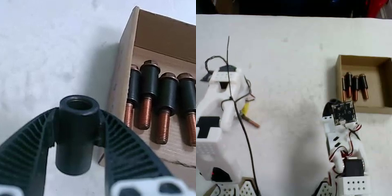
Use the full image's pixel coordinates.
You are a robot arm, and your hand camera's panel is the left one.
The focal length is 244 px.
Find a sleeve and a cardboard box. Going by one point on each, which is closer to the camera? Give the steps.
Sleeve: at (78, 135), depth ≈ 12.6 cm
Cardboard box: at (190, 43), depth ≈ 26.9 cm
Compare the depths: 12.6 < 26.9
Answer: sleeve
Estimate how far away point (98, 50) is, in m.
0.27
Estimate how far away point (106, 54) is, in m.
0.27
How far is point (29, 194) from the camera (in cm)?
7.8
